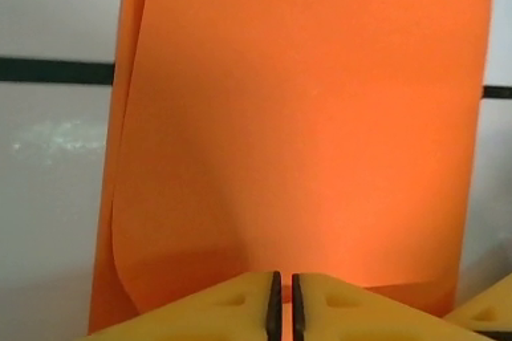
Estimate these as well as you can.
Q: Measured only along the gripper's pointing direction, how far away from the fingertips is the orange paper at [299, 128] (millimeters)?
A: 27 millimeters
